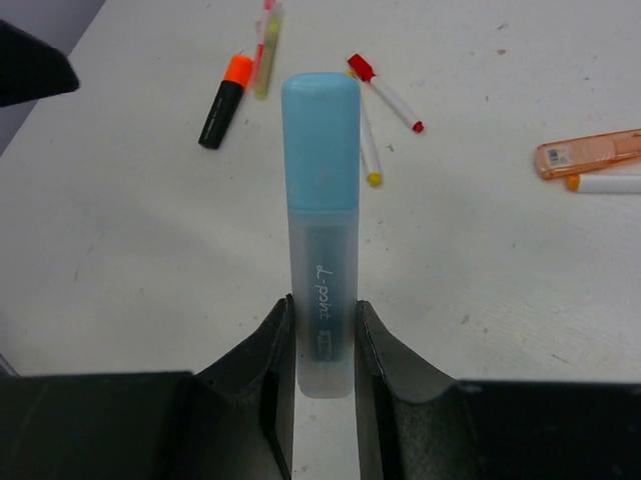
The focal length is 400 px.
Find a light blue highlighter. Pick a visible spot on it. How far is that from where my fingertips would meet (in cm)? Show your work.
Where the fingertips would meet: pixel (324, 293), depth ≈ 14.9 cm
Light blue highlighter: pixel (322, 102), depth ≈ 11.0 cm
Forward = object depth - fingertip depth = 11.0 - 14.9 = -3.9 cm
Right of the fingertips ≈ 0.0 cm
Down from the fingertips ≈ -5.8 cm
Distance = sqrt(forward^2 + right^2 + down^2) = sqrt((-3.9)^2 + 0.0^2 + (-5.8)^2) = 7.0 cm
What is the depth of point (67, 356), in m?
0.398
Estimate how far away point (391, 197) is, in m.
0.331
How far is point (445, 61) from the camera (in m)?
0.352
